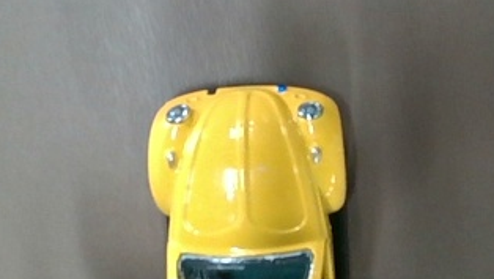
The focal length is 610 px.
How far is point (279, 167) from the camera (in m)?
0.137
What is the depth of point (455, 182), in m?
0.159
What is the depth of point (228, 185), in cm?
13.5
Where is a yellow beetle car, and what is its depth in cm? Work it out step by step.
Position in the image: (247, 177)
Opposite edges: (168, 274), (333, 270)
Apparent size = sqrt((333 - 168)^2 + (274 - 270)^2) = 165 px
Real size ≈ 3.7 cm
Distance = focal length * real size / apparent size = 610 * 3.7 / 165 = 13.7 cm
